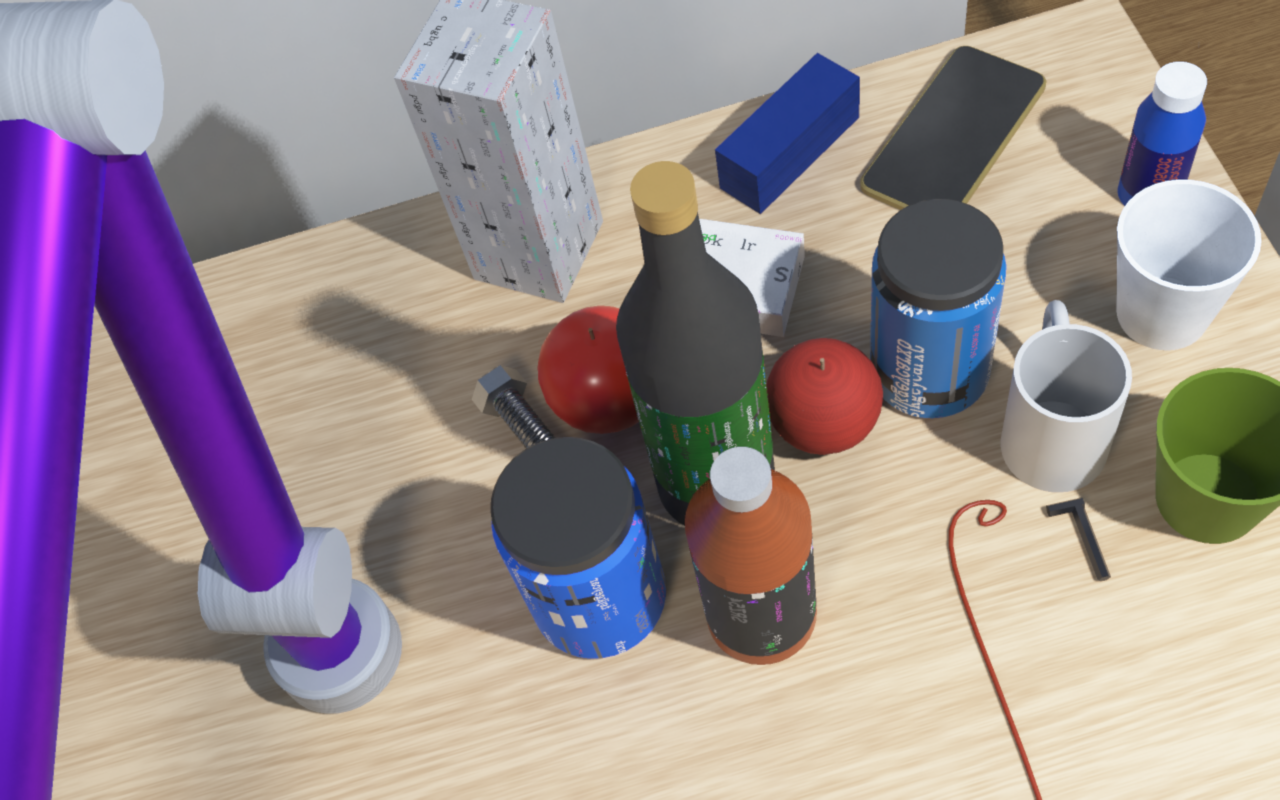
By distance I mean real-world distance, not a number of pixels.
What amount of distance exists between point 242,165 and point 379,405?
498 millimetres

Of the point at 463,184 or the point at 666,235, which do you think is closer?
the point at 666,235

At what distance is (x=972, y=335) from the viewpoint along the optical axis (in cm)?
84.6

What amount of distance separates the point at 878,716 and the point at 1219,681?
7.60 inches

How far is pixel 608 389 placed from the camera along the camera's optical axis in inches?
35.32

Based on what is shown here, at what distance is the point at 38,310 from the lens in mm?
558

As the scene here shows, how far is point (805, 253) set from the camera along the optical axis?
1.007 meters

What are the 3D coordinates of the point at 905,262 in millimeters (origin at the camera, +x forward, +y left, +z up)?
(826, -151, 78)

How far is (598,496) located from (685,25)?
0.734 m

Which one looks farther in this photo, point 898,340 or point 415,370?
point 415,370

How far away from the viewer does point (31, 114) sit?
54.9 centimetres

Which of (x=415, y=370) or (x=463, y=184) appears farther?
(x=415, y=370)

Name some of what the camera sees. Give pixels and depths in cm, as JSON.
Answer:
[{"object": "hex key", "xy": [1084, 532], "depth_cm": 87.2}, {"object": "bottle", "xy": [753, 558], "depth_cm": 74.5}]

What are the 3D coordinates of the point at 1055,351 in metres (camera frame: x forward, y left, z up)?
(0.869, -0.248, 0.029)

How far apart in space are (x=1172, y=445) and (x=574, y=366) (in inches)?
14.31

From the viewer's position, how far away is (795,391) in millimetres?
881

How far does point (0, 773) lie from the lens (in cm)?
56.7

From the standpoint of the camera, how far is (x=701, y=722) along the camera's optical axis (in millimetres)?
851
